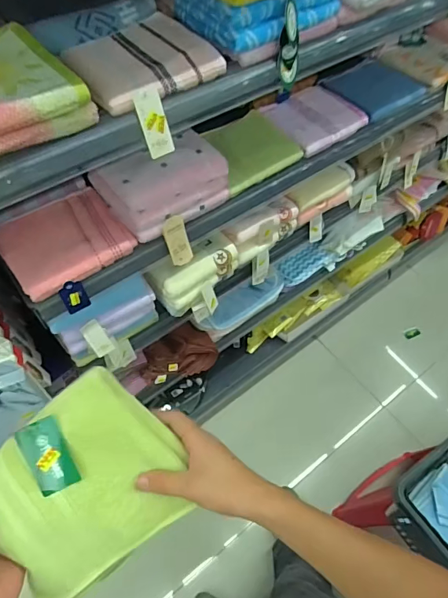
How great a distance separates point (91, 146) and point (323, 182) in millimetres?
619

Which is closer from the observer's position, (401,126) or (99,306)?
(99,306)

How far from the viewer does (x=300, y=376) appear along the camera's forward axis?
1.754 meters

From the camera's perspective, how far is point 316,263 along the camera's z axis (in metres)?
1.355

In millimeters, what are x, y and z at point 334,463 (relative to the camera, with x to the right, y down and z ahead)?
(472, 701, 1737)

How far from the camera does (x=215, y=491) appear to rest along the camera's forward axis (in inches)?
15.69

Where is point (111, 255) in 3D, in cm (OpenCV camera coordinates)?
(-18.6, -7.2, 67.4)

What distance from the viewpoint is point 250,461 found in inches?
67.21

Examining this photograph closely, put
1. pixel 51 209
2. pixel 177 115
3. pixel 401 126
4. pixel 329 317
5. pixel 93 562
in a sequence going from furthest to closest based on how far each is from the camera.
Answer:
pixel 329 317, pixel 401 126, pixel 51 209, pixel 177 115, pixel 93 562

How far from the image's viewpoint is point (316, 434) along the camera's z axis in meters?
1.742

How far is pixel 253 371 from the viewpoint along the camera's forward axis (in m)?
1.555

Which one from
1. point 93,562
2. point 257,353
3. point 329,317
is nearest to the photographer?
point 93,562

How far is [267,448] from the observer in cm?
172.3

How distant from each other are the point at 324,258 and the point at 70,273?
0.921m

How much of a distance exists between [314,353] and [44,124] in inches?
58.66

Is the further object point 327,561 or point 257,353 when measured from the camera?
point 257,353

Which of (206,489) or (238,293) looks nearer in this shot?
(206,489)

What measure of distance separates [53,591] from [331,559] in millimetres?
271

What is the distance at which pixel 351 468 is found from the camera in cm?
172.0

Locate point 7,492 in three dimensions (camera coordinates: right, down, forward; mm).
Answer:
(-209, 187, 393)

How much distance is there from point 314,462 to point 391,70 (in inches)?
57.51

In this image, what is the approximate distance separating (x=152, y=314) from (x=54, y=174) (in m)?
0.423

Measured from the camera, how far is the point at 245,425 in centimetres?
171.9
